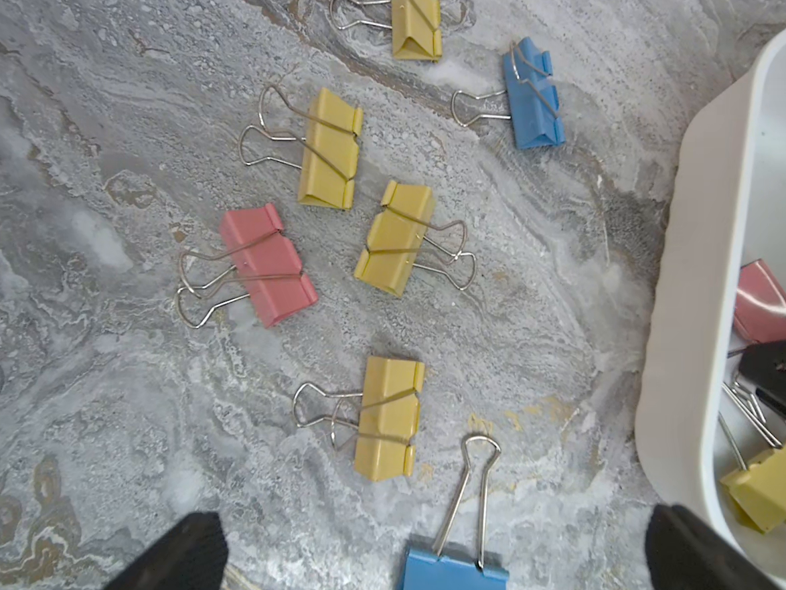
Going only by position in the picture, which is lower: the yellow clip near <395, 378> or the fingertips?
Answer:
the fingertips
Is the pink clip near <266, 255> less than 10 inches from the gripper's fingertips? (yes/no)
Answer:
yes
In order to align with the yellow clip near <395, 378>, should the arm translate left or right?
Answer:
left
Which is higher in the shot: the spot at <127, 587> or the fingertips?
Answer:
the fingertips
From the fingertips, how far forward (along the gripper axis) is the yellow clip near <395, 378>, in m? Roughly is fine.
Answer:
~0.10 metres
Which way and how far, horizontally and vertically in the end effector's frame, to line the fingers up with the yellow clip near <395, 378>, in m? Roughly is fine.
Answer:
left: 0.02 metres / down: 0.05 metres
